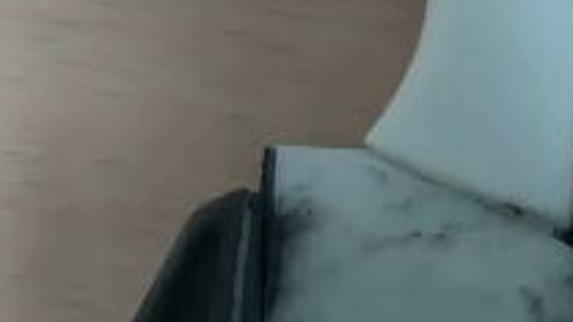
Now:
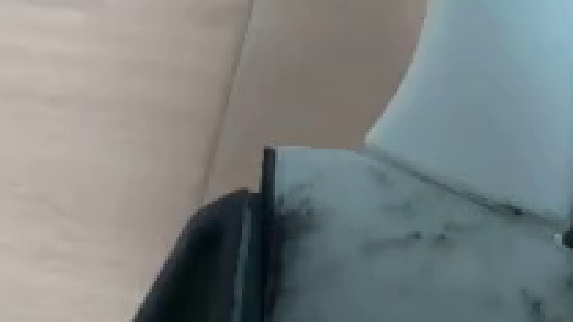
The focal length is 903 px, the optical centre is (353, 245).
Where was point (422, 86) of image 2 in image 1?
moved
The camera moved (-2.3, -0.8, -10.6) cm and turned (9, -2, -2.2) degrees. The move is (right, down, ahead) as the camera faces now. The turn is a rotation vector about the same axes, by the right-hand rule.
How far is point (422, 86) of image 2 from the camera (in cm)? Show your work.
Match in image 1: it moved, so can't triangulate
Depth ≈ 12.6 cm
